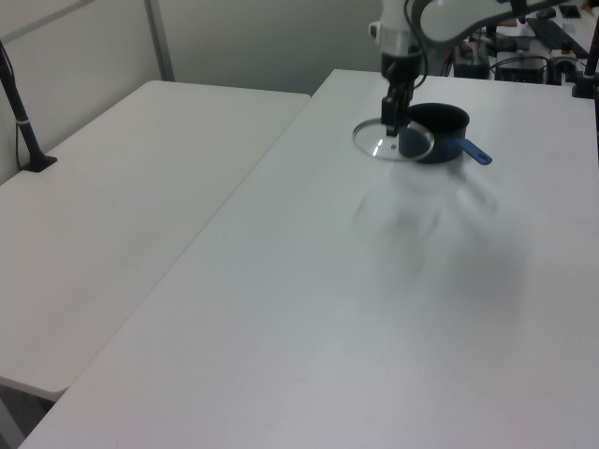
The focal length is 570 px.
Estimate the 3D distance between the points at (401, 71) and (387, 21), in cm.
9.7
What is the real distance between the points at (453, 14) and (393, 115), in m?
0.254
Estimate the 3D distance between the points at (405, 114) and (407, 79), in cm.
12.2
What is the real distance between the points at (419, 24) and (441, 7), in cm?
4.4
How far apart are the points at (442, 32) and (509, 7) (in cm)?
10.1
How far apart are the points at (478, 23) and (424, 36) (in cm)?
8.4
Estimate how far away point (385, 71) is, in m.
1.079
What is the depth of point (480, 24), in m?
0.876
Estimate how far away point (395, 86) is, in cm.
108.1
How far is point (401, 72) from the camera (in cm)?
106.0
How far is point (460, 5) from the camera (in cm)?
86.3
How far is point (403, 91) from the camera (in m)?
1.101
